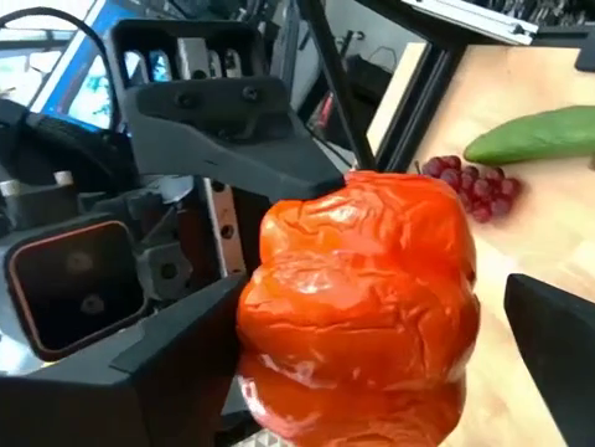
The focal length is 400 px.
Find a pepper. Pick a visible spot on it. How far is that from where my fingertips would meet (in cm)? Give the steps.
Where the fingertips would meet: at (377, 297), depth ~ 11.0 cm
Pepper: at (362, 312), depth ~ 8.1 cm
Forward = object depth - fingertip depth = 8.1 - 11.0 = -2.9 cm
Right of the fingertips ~ -0.6 cm
Down from the fingertips ~ -0.2 cm
Total distance = sqrt(forward**2 + right**2 + down**2) = sqrt((-2.9)**2 + (-0.6)**2 + (-0.2)**2) = 3.0 cm
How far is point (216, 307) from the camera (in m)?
0.085
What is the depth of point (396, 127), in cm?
57.8
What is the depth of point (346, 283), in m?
0.084
